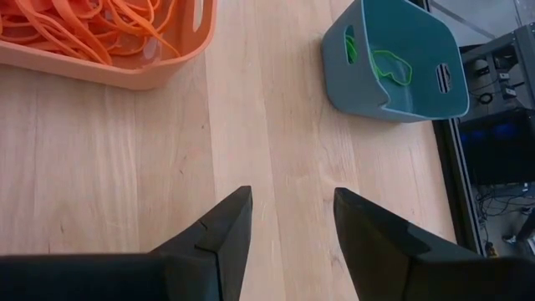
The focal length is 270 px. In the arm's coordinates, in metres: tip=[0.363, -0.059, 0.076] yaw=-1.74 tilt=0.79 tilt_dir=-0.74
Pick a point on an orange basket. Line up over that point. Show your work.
Orange basket: pixel (142, 71)
Where the gripper would land: (222, 210)
Gap right in the image ≈ -0.062 m
Gap up in the image ≈ 0.058 m
Image right, in the arm's axes = (cos(yaw), sin(yaw)) = (cos(-1.74), sin(-1.74)) = (-0.168, -0.986)
Image up, in the arm's axes = (-sin(yaw), cos(yaw)) = (0.986, -0.168)
Move = gap right * image right + gap up * image up = -0.062 * (-0.168, -0.986) + 0.058 * (0.986, -0.168) = (0.068, 0.051) m
Target = tip + move = (0.363, -0.059) + (0.068, 0.051) = (0.431, -0.008) m
Length of the move = sqrt(0.068^2 + 0.051^2) = 0.085 m
Already lined up (within 0.02 m)? 0.085 >= 0.02, so no
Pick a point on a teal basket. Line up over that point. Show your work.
Teal basket: pixel (393, 65)
Where the gripper would land: (222, 210)
Gap right in the image ≈ 0.196 m
Gap up in the image ≈ 0.172 m
Image right, in the arm's axes = (cos(yaw), sin(yaw)) = (cos(-1.74), sin(-1.74)) = (-0.168, -0.986)
Image up, in the arm's axes = (-sin(yaw), cos(yaw)) = (0.986, -0.168)
Move = gap right * image right + gap up * image up = 0.196 * (-0.168, -0.986) + 0.172 * (0.986, -0.168) = (0.137, -0.222) m
Target = tip + move = (0.363, -0.059) + (0.137, -0.222) = (0.500, -0.281) m
Length of the move = sqrt(0.137^2 + (-0.222)^2) = 0.261 m
Already lined up (within 0.02 m)? 0.261 >= 0.02, so no
